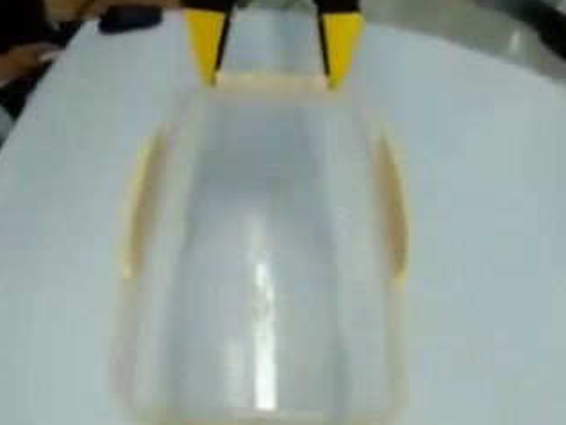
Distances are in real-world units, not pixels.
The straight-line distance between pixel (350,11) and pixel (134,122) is 0.25 metres.
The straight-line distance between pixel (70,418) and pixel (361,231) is 0.21 metres.
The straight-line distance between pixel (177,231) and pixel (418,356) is 0.18 metres.
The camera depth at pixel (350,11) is 0.18 metres.
